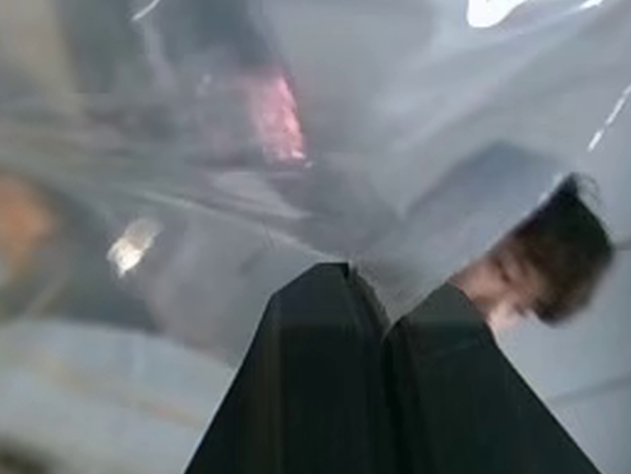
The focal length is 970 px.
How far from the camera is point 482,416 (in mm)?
70

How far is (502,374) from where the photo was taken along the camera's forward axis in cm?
7.5

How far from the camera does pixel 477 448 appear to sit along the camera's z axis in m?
0.067

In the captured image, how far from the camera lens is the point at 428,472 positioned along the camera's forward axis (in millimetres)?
66

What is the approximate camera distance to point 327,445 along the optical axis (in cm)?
6.8

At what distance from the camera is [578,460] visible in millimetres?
69

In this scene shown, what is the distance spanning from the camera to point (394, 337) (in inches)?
3.10

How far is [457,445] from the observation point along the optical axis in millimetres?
67

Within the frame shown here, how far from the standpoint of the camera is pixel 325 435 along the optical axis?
69 mm
